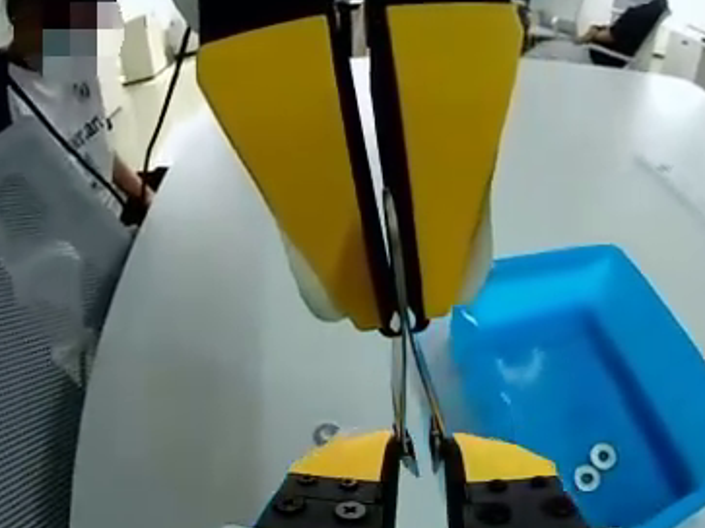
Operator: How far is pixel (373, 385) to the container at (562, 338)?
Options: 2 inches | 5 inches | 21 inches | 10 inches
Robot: 5 inches
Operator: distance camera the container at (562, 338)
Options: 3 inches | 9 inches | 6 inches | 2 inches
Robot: 9 inches
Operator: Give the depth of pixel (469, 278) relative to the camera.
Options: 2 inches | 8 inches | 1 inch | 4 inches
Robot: 2 inches
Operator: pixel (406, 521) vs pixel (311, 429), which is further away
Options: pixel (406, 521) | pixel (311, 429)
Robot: pixel (311, 429)
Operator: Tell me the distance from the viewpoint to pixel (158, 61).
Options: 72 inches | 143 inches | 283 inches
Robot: 143 inches
